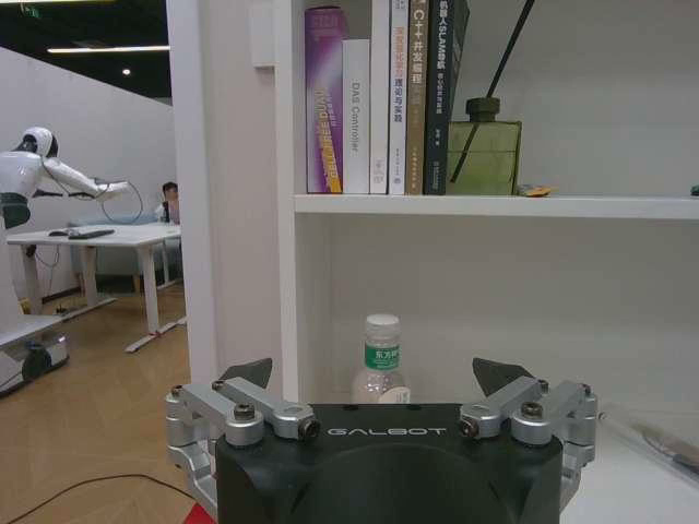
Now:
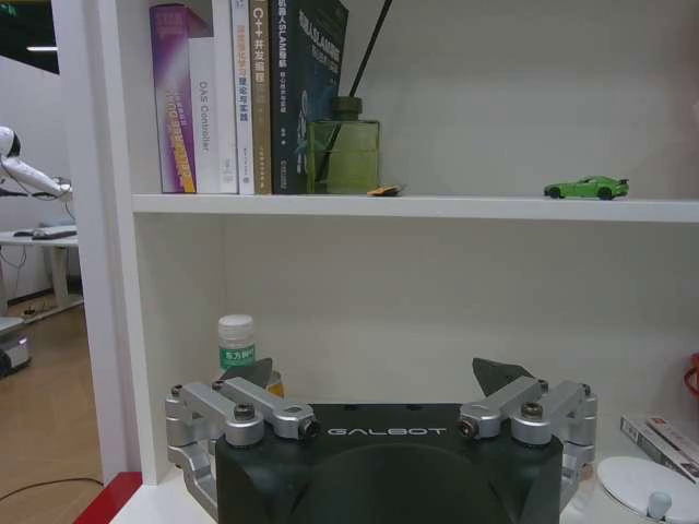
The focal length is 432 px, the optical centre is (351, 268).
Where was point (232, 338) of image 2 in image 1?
[379, 338]
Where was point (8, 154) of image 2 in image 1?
[46, 155]
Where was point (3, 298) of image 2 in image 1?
[38, 296]
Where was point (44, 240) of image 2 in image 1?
[79, 240]
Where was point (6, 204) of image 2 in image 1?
[40, 204]
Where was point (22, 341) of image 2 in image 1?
[61, 339]
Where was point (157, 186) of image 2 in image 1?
[304, 186]
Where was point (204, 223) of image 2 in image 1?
[324, 223]
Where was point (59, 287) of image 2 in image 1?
[90, 286]
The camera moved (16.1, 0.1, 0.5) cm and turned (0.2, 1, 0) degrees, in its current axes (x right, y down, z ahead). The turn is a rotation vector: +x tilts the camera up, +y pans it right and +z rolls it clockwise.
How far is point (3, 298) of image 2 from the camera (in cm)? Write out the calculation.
Match in image 1: (38, 296)
Lens distortion: small
Without the rotation = (38, 296) rotated by (-0.2, -1, 0) degrees = (26, 298)
Shift in x = 26 - 3 = 23 px
Pixels from centre = 26 - 351 = -325 px
Depth = (focal length · move right - pixels from centre · move ahead) / shift = (432 · 16.1 - (-325) · 0.5) / 23 = (6955.2 - (-162.5)) / 23 = 7117.7 / 23 = 309.5 cm
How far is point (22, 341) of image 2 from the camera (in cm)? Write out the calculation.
Match in image 1: (61, 339)
Lens distortion: small
Without the rotation = (61, 339) rotated by (-0.2, -1, 0) degrees = (50, 341)
Shift in x = 50 - 22 = 28 px
Pixels from centre = 50 - 351 = -301 px
Depth = (focal length · move right - pixels from centre · move ahead) / shift = (432 · 16.1 - (-301) · 0.5) / 28 = (6955.2 - (-150.5)) / 28 = 7105.7 / 28 = 253.8 cm
